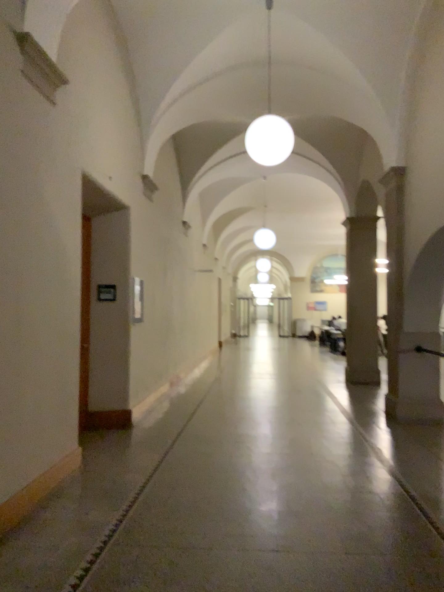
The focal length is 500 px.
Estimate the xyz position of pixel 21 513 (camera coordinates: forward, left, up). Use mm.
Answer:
(3182, 1284, -1435)

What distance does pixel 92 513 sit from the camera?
3.37 meters

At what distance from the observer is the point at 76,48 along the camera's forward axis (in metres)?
4.53

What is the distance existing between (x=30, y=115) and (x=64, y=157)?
2.13ft

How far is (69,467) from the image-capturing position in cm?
407

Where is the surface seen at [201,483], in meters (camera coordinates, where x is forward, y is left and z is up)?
(3.92, 0.16, -1.53)

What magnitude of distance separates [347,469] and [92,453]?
7.68 feet

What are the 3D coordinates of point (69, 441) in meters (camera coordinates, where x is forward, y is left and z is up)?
(4.18, 1.28, -1.28)

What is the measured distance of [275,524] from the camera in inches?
126

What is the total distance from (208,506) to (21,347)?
1.71 meters

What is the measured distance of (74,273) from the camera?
4426mm

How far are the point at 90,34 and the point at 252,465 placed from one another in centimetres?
442

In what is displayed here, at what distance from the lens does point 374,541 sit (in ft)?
9.81

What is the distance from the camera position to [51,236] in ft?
12.7

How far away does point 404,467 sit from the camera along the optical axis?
14.3 ft

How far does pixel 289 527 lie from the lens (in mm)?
3174
